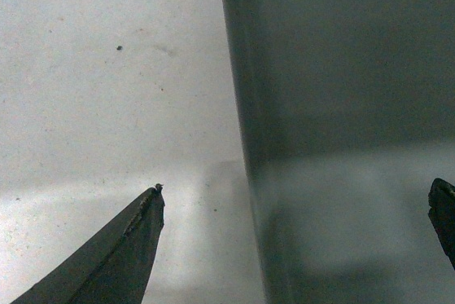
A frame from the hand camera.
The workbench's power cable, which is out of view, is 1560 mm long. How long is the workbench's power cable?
The workbench's power cable is 1560 mm long.
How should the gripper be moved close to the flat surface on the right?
Lower it slowly and gently so that the fingertips don't scrape or press hard on the surface.
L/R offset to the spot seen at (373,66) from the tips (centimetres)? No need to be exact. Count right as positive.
4
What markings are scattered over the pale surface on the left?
Small dark specks
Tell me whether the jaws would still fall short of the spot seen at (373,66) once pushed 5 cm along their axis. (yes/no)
Yes
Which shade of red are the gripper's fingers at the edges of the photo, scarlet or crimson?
Black
